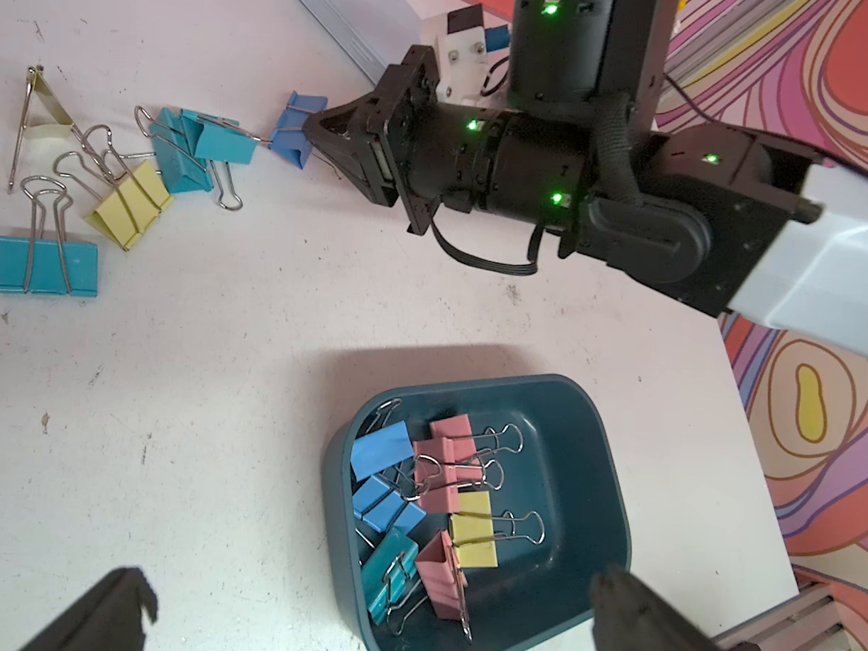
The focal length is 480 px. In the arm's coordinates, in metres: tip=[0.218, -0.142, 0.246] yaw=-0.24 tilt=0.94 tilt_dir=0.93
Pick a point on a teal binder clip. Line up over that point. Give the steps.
Teal binder clip: at (44, 266)
Going straight down, the gripper lands at: (184, 551)
Error right in the picture ~ -0.101 m
Error up in the picture ~ 0.149 m
Picture right, in the arm's axes = (cos(yaw), sin(yaw)) = (cos(-0.24), sin(-0.24)) = (0.971, -0.238)
Picture up, in the arm's axes = (-sin(yaw), cos(yaw)) = (0.238, 0.971)
Move = error right * picture right + error up * picture up = -0.101 * (0.971, -0.238) + 0.149 * (0.238, 0.971) = (-0.063, 0.169) m
New position = tip + move = (0.218, -0.142) + (-0.063, 0.169) = (0.155, 0.027) m
Length of the move = sqrt((-0.063)**2 + 0.169**2) = 0.180 m
Already lined up (within 0.02 m)? 0.180 >= 0.02, so no
